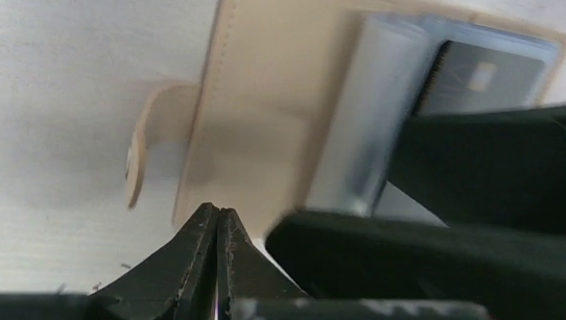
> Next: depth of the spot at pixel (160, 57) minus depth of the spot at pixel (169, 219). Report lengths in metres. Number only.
-0.034
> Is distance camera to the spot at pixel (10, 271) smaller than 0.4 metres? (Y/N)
Y
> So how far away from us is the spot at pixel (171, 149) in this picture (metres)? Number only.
0.157
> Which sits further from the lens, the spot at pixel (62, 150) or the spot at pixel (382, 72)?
spot at pixel (382, 72)
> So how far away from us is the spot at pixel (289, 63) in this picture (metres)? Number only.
0.159
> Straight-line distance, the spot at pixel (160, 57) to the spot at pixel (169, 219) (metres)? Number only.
0.065
